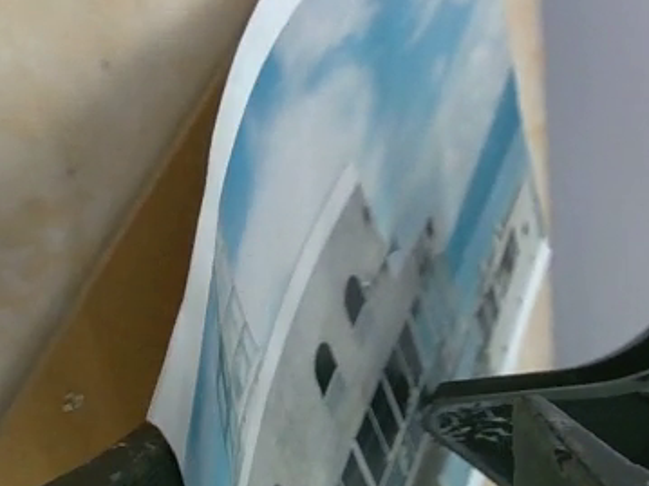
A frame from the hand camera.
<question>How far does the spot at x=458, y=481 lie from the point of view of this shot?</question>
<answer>Approximately 401 mm</answer>
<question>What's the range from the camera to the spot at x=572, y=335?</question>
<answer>Approximately 653 mm</answer>
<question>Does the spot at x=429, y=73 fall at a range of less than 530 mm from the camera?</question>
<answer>Yes</answer>
